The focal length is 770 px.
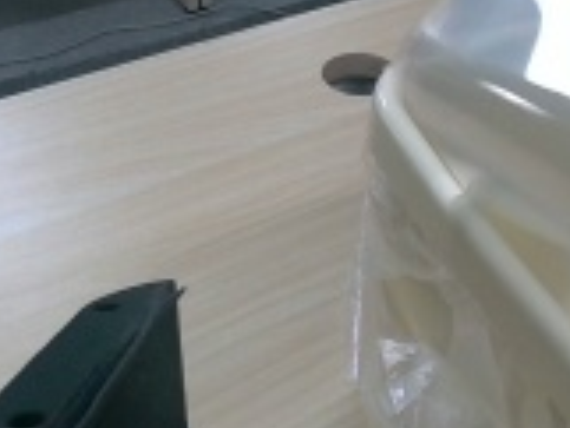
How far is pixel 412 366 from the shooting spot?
0.780 ft

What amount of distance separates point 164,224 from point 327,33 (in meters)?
0.218

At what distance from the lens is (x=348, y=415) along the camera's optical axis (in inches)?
12.52

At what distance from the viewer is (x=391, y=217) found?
234 millimetres

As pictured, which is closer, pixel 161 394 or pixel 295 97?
pixel 161 394

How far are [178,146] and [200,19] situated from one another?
158.7 centimetres

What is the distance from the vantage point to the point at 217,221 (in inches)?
16.02

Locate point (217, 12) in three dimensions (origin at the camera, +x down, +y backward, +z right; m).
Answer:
(-0.491, -1.967, -0.157)

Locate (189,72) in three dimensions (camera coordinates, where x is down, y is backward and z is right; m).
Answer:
(-0.090, -0.513, -0.059)

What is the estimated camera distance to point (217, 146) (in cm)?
45.4

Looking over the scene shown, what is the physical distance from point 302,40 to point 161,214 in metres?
0.196

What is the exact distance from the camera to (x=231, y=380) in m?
0.333

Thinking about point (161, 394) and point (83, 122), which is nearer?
point (161, 394)

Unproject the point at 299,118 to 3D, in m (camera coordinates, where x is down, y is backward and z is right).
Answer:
(-0.057, -0.477, 0.010)

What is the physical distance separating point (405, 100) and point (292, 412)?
15.2 centimetres

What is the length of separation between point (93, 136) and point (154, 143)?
1.39 inches

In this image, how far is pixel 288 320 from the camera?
0.358 m

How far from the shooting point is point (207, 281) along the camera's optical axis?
376 millimetres

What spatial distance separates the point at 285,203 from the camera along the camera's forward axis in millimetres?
417

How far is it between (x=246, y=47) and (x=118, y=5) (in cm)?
158.7
